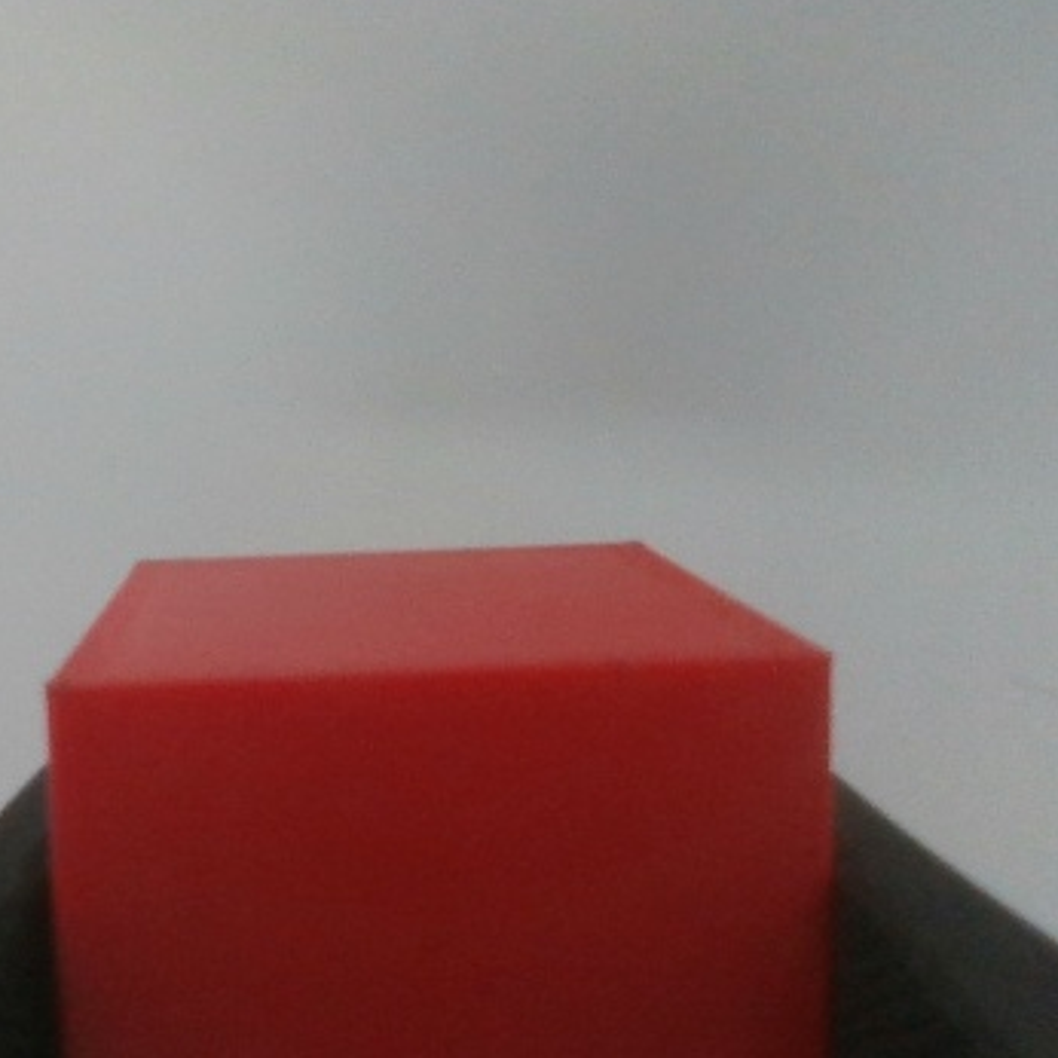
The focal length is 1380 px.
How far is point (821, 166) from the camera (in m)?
0.218
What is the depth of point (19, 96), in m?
0.202
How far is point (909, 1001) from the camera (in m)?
0.082
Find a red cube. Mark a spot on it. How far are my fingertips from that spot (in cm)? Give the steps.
Where the fingertips would meet: pixel (431, 847), depth ≈ 11.9 cm
Red cube: pixel (444, 799), depth ≈ 10.1 cm
Ahead = object depth - fingertip depth = 10.1 - 11.9 = -1.8 cm
Right of the fingertips ≈ 0.0 cm
Down from the fingertips ≈ -0.8 cm
Distance = sqrt(ahead^2 + right^2 + down^2) = sqrt((-1.8)^2 + 0.0^2 + (-0.8)^2) = 2.0 cm
